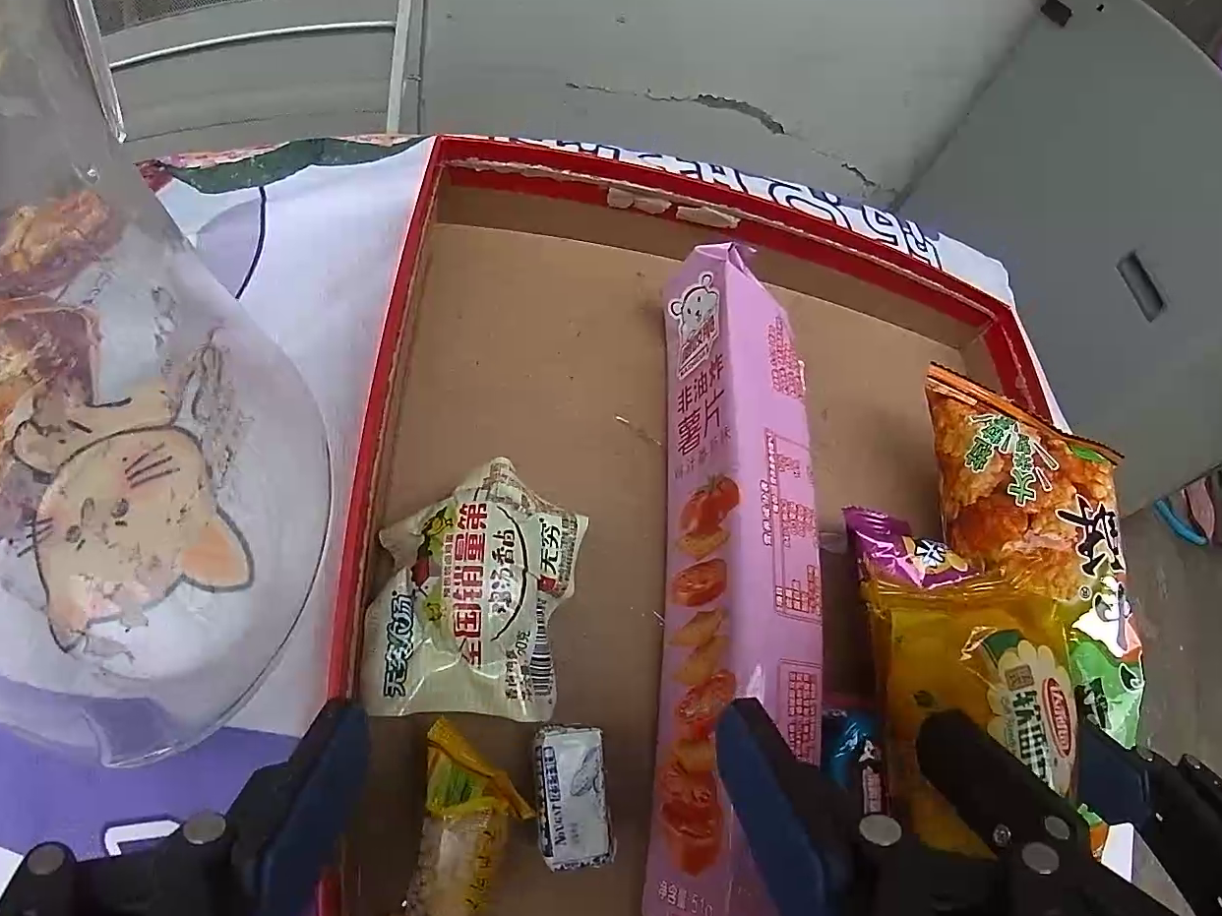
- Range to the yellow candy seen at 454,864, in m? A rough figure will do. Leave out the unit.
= 0.14
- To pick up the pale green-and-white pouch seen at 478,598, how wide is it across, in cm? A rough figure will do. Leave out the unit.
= 4
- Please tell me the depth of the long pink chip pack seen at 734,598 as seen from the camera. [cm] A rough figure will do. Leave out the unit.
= 15
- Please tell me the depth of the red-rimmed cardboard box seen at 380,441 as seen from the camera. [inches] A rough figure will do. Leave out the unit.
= 6
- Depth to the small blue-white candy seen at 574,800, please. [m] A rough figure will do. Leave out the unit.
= 0.14
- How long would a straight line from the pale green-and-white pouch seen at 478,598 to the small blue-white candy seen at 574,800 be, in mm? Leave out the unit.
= 56
